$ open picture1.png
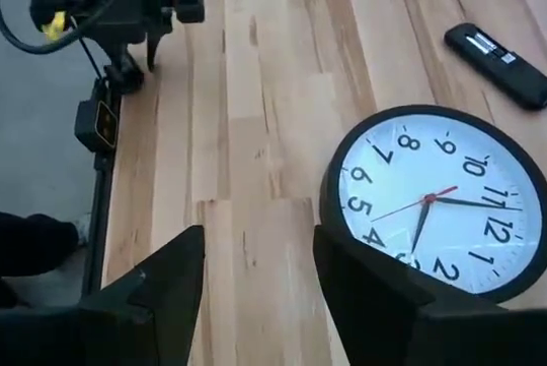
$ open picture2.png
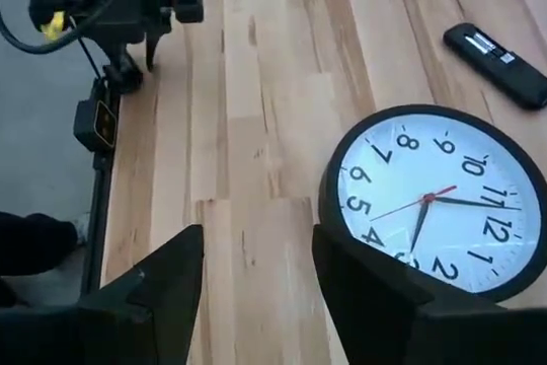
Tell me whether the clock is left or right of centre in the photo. right
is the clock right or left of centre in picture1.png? right
